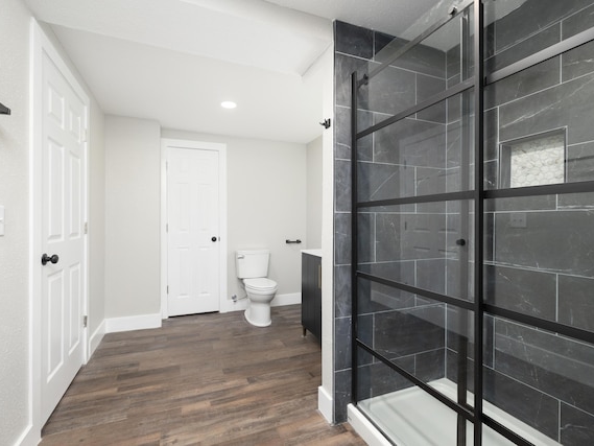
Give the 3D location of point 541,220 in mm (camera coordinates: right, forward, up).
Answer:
(1005, 1209, 8)

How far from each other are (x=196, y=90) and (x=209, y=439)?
97.6 inches

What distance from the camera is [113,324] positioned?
289 centimetres

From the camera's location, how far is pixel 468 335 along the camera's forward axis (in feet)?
4.04

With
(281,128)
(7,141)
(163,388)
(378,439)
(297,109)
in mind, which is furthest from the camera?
(281,128)

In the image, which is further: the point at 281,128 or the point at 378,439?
the point at 281,128

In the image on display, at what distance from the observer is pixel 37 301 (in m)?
1.42

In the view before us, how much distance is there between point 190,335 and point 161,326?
0.46m

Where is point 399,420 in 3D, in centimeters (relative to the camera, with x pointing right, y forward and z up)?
(54, 152, -104)

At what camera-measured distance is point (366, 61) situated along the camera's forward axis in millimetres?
1719

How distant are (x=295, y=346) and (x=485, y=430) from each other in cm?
176

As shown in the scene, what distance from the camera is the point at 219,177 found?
362 cm

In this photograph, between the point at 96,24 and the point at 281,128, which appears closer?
the point at 96,24

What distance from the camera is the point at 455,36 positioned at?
1264 millimetres

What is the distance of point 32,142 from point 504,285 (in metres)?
2.36

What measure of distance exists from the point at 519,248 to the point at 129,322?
3.36m

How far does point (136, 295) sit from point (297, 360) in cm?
187

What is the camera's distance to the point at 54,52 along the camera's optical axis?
5.31ft

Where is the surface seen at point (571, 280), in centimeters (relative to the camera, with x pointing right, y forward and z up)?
(112, 121, -24)

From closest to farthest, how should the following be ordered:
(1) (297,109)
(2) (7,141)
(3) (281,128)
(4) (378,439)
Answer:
1. (2) (7,141)
2. (4) (378,439)
3. (1) (297,109)
4. (3) (281,128)

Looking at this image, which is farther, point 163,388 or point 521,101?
point 163,388

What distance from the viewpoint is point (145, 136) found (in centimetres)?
301

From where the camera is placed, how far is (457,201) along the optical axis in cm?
119
